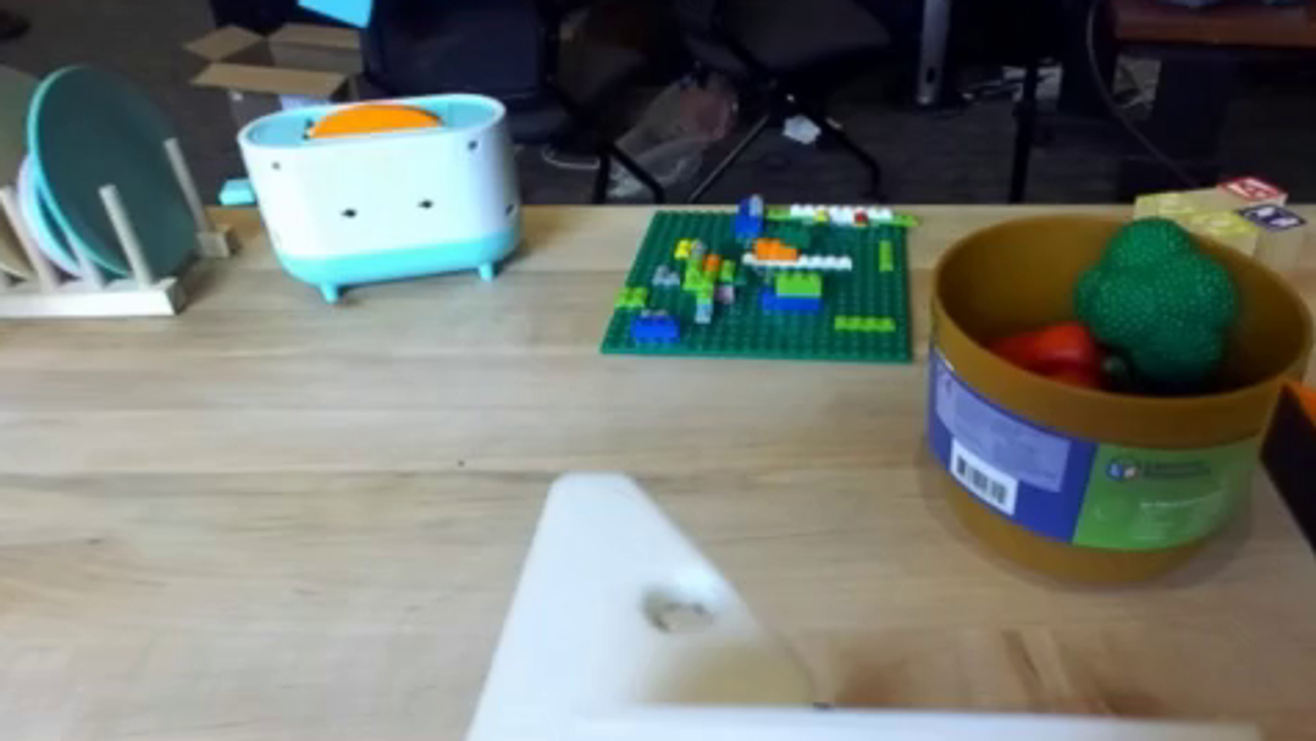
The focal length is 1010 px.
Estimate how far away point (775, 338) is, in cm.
52.8
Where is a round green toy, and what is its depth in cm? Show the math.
Location: (1162, 291)
Opposite edges: (1104, 245), (1221, 363)
Apparent span = sqrt((1221 - 1104)^2 + (363 - 245)^2) = 166 px
Actual span: about 6.5 cm
Distance = focal length * actual span / apparent span = 1010 * 6.5 / 166 = 39.5 cm
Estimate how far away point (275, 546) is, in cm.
40.6
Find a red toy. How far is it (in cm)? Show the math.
Location: (1051, 349)
Opposite edges: (1009, 337), (1101, 360)
Apparent span = sqrt((1101 - 1009)^2 + (360 - 337)^2) = 95 px
Actual span: about 3.9 cm
Distance = focal length * actual span / apparent span = 1010 * 3.9 / 95 = 41.5 cm
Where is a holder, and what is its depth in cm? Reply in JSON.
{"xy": [128, 288], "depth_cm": 53.9}
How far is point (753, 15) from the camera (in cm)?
228.5
